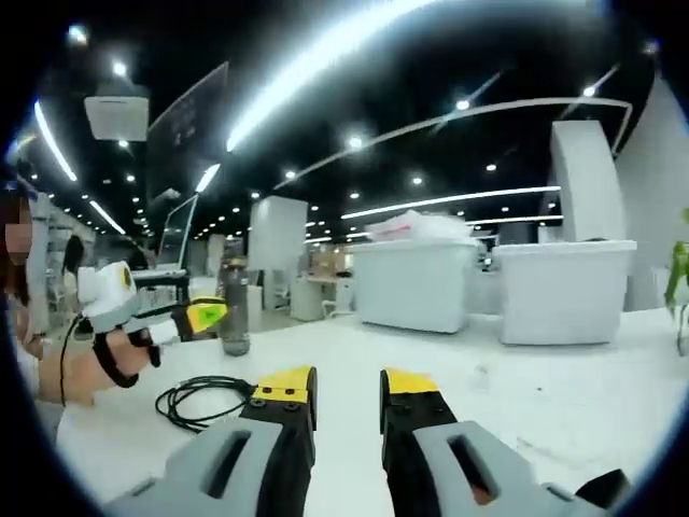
- Hey, which is nearer the camera, the bottle at <236, 311> or the white desktop at <518, 394>?
- The white desktop
- Please report the distance between the lens and the surface at <310, 340>.
- Roughly 59.1 centimetres
- Tell me the distance from the viewpoint to the surface at <401, 123>.
- Roughly 271.6 centimetres
- Depth of the surface at <314, 148> minus depth of the surface at <427, 343>?
- Roughly 289.0 centimetres
- At what distance from the camera does the surface at <399, 365> appear?
- Roughly 41.8 centimetres
- depth of the surface at <446, 147>
- Roughly 314.8 centimetres
